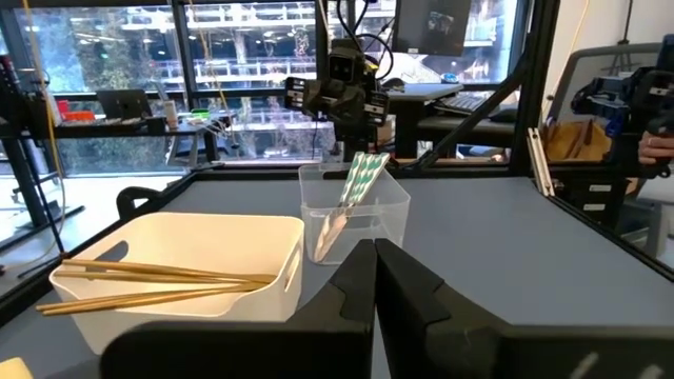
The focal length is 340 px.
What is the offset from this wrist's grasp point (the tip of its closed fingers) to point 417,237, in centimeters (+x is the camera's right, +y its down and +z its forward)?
(10.2, 4.5, 38.7)

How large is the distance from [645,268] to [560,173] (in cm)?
36.7

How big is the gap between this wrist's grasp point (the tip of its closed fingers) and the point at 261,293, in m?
0.169

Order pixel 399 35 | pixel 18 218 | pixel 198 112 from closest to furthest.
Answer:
1. pixel 399 35
2. pixel 198 112
3. pixel 18 218

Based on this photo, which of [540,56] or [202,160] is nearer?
[540,56]

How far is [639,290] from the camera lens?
374mm

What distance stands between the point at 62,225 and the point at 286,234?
2979mm

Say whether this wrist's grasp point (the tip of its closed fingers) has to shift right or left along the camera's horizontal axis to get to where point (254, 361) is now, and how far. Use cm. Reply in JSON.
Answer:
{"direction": "left", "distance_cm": 1.9}

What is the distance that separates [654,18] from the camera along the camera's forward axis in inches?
104.34

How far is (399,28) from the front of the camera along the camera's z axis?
1076 mm

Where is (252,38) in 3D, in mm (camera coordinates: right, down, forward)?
(-880, -1548, 3395)

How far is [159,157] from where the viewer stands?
11.516 ft

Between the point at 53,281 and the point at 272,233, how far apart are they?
192 mm

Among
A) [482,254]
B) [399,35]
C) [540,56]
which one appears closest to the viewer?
[482,254]

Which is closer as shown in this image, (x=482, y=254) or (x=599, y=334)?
(x=599, y=334)

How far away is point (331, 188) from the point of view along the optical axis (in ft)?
1.932

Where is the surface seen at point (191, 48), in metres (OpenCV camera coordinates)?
(-1.487, -1.439, 3.378)

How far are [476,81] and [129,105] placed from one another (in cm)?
301.1

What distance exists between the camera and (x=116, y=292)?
29.4 cm

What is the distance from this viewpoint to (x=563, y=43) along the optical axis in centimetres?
276.2

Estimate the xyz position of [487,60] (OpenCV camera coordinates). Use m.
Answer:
(1.439, -1.299, 3.320)

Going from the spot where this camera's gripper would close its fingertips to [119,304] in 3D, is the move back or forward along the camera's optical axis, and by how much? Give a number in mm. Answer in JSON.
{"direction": "forward", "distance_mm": 162}

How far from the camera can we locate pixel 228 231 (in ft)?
1.276

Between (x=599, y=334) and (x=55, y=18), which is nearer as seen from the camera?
(x=599, y=334)

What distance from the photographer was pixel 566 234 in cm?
50.2

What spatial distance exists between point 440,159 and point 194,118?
195.3 cm

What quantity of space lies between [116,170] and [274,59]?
6.637 ft
